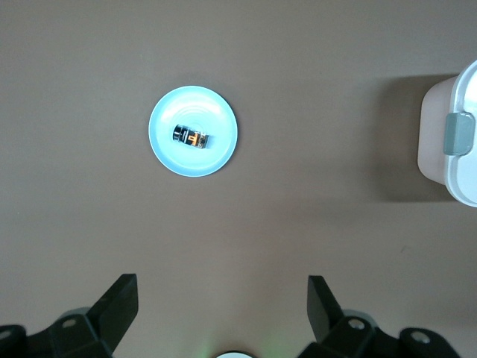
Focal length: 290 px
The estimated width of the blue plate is 18 cm.
